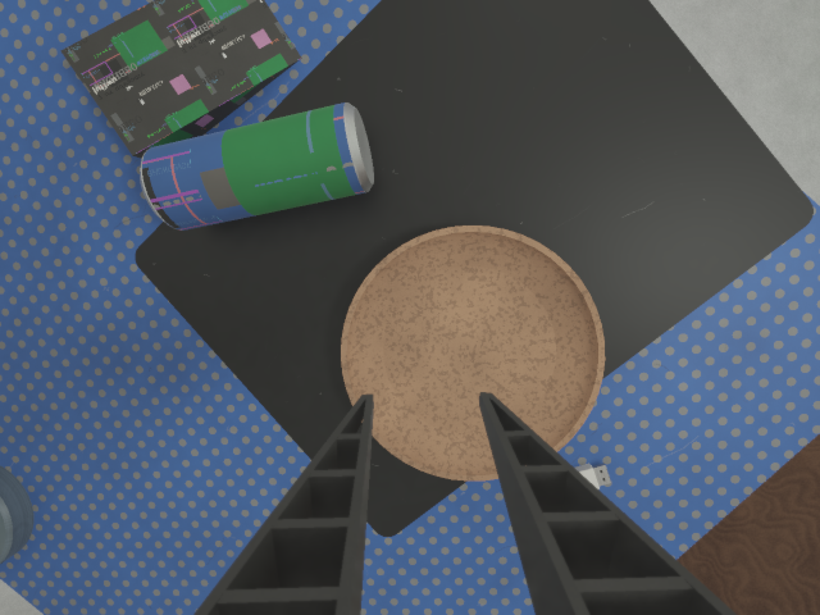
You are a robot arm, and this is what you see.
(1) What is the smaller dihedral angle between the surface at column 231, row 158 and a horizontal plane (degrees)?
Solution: ~7°
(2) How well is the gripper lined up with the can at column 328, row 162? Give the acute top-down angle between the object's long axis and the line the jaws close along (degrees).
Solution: ~10°
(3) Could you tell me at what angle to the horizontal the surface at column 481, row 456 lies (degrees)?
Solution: ~33°
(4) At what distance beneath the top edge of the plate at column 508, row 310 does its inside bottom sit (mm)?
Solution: ~17 mm
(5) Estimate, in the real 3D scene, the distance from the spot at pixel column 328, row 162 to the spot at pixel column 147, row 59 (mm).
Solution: ~147 mm
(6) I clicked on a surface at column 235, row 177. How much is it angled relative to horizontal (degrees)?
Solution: ~16°
